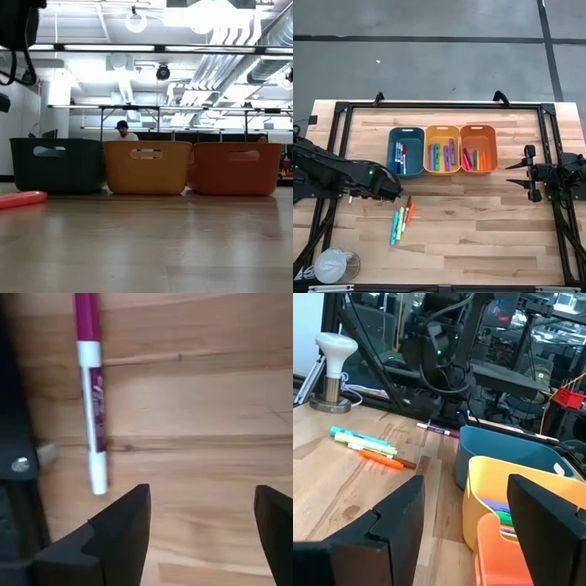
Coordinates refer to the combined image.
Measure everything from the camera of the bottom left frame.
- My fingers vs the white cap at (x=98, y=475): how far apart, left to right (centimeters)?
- 6.1 cm to the left
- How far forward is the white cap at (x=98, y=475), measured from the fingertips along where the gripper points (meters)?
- 0.066 m
